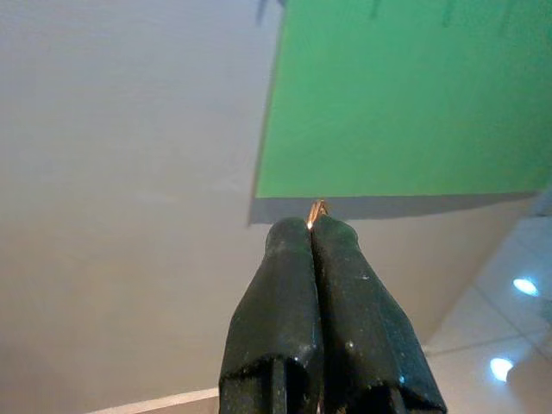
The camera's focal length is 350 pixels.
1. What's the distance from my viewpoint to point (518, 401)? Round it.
about 95 cm
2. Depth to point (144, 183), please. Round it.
about 42 cm
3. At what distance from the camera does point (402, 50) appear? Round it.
about 40 cm
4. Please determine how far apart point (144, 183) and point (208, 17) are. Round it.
about 20 cm
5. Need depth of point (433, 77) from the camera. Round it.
about 44 cm
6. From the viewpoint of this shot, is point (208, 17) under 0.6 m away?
yep
